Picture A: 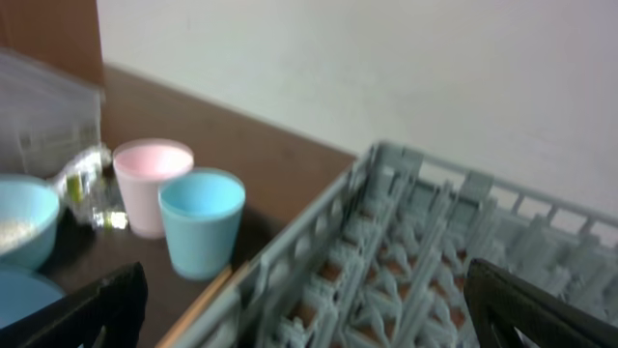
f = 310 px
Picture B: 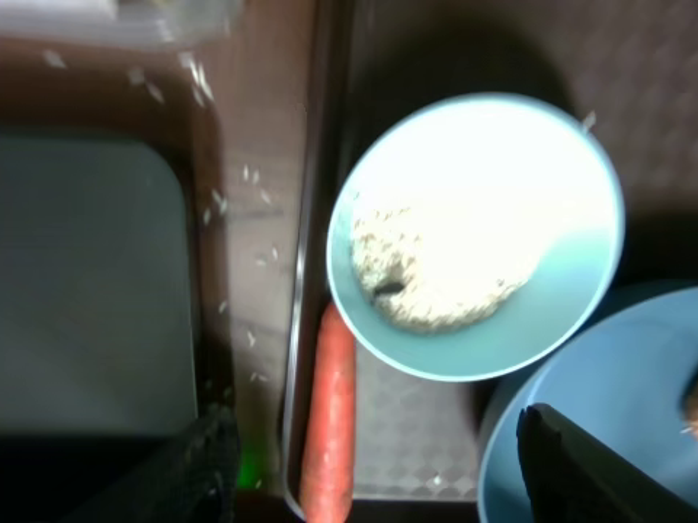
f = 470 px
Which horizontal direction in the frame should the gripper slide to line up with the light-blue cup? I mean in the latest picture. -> right
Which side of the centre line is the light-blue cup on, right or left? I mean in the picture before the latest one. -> left
